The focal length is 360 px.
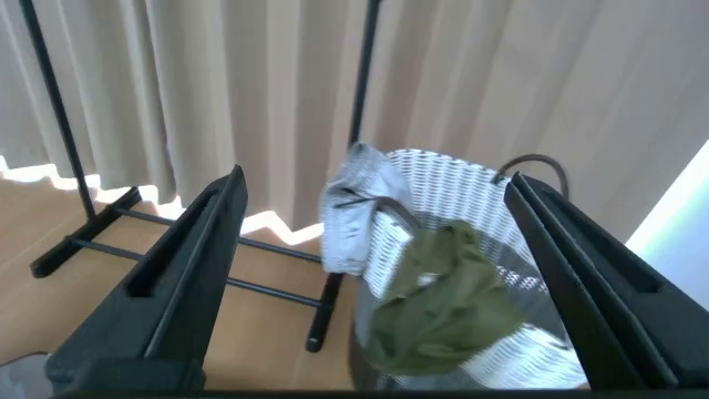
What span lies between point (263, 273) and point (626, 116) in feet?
3.304

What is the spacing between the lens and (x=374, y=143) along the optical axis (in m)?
0.963

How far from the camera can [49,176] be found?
122.4 centimetres

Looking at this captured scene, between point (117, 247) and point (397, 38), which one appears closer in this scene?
point (397, 38)

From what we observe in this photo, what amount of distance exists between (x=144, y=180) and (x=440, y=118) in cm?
100.5

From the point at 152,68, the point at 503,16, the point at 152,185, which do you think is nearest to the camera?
the point at 503,16

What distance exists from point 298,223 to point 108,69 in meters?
0.697

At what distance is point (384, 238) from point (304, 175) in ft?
1.826

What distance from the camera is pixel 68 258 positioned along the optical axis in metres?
0.967

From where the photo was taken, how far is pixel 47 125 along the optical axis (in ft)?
3.560

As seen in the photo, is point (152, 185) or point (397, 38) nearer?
point (397, 38)

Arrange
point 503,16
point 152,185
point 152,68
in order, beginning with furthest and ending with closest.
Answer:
1. point 152,185
2. point 152,68
3. point 503,16

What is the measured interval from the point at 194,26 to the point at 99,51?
0.299 m

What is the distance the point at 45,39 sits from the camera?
943 mm

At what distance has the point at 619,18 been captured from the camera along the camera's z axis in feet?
2.362

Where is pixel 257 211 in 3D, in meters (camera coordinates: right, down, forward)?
(-0.332, 0.036, 1.190)

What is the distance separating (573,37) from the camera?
0.752 meters

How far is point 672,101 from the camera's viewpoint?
796mm

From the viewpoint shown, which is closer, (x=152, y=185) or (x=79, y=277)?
(x=79, y=277)

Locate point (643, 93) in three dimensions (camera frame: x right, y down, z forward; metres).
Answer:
(0.642, -0.240, 0.796)

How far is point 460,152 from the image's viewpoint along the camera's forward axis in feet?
3.111

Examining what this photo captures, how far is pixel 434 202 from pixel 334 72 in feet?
1.366

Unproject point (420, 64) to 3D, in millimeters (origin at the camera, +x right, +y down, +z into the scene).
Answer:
(153, -327, 861)
